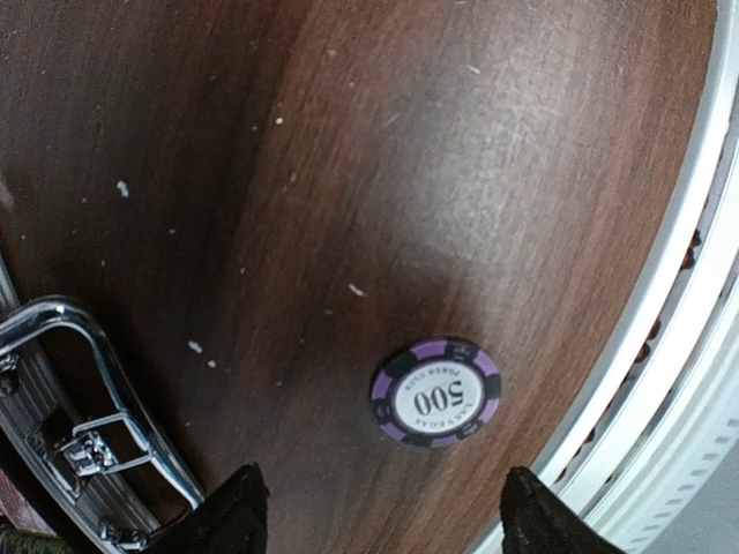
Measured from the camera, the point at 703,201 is 3.8 inches away.
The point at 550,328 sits 4.3 inches from the camera.
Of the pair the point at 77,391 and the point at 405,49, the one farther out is the point at 77,391.
